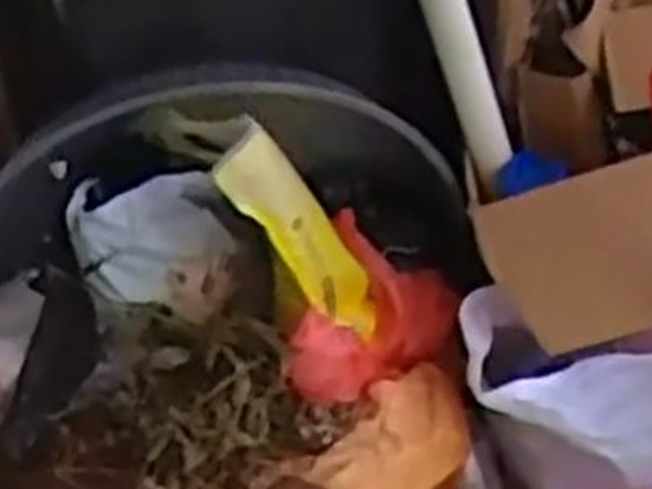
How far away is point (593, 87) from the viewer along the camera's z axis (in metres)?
1.100

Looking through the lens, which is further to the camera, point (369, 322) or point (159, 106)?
point (369, 322)

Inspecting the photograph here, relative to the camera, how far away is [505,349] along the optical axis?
1.116 metres

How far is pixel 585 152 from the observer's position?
44.19 inches

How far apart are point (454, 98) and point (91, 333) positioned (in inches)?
14.87

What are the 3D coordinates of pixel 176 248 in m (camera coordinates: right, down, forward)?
(-0.128, 0.003, 1.071)

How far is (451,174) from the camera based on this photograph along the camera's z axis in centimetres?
109.7

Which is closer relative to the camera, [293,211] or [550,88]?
[293,211]

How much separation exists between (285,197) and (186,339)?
0.164 meters

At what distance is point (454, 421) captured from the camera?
1.113 meters

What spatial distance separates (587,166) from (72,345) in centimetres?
48.5

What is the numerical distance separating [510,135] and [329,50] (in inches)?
7.52

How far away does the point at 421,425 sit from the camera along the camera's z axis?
3.546 ft

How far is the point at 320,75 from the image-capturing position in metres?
1.064

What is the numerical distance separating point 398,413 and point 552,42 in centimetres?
35.9

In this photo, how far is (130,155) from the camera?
104.9 centimetres

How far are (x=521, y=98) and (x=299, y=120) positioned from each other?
0.690 feet

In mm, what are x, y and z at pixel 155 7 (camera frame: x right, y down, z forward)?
(-141, -197, 1032)

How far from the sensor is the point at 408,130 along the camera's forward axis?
1.071 m

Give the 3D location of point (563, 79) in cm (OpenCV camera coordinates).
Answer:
(21.1, -14.7, 108.7)

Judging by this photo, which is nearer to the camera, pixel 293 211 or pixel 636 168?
pixel 293 211
